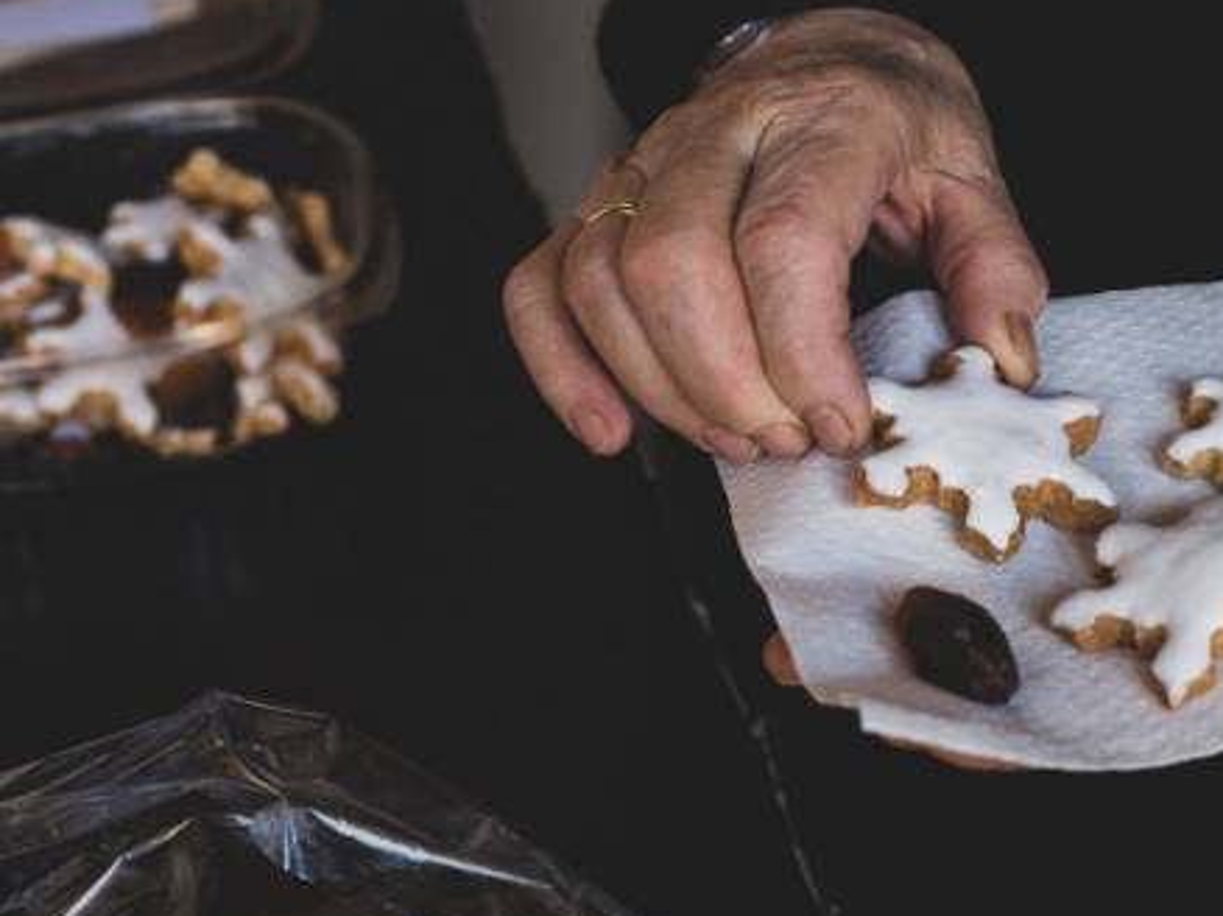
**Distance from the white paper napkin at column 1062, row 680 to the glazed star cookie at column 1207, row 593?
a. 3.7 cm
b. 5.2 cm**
a. 3.7 cm

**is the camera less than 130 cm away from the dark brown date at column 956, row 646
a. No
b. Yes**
b. Yes

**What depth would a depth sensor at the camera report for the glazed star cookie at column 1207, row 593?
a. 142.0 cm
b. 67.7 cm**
b. 67.7 cm

